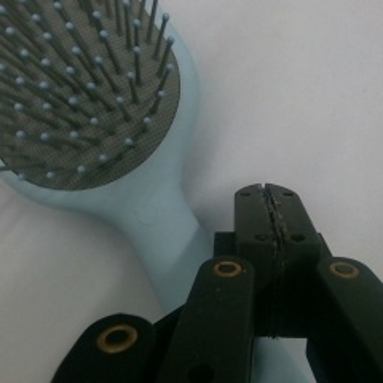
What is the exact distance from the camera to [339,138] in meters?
0.121

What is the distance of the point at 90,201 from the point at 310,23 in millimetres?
106

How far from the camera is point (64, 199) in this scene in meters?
0.098

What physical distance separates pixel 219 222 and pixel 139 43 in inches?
2.40

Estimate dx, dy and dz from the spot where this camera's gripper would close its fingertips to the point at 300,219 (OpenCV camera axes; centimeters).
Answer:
(0.3, -0.1, -3.1)

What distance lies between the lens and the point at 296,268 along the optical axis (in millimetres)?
73

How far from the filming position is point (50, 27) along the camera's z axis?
0.089 meters

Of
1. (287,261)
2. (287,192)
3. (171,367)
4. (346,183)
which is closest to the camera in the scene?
(171,367)

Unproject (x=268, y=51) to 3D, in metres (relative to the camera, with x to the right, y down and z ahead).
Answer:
(0.030, -0.053, 0.129)

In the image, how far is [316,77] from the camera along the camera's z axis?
0.412 ft

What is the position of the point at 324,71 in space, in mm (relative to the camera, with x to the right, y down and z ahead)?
(50, -46, 126)

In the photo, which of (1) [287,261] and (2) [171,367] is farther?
(1) [287,261]

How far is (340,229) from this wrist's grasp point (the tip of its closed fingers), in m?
0.029

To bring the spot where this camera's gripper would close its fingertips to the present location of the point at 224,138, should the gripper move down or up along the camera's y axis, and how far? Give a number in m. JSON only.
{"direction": "up", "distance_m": 0.027}

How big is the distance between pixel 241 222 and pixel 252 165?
46mm

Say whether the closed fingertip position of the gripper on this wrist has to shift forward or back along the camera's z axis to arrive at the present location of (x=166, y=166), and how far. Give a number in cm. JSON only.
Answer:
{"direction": "back", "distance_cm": 1.9}

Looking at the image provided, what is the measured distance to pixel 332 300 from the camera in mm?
59

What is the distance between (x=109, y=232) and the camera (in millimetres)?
123

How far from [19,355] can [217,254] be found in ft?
0.265

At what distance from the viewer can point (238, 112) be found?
0.126m

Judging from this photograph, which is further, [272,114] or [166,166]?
[272,114]

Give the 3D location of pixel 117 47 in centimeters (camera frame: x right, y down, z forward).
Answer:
(-1.8, -3.6, 9.0)

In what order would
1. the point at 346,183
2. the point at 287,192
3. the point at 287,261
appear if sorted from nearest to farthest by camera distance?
1. the point at 287,261
2. the point at 287,192
3. the point at 346,183

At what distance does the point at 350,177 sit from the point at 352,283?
64 millimetres

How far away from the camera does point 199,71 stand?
131 millimetres

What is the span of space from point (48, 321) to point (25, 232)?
31mm

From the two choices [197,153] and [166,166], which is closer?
[166,166]
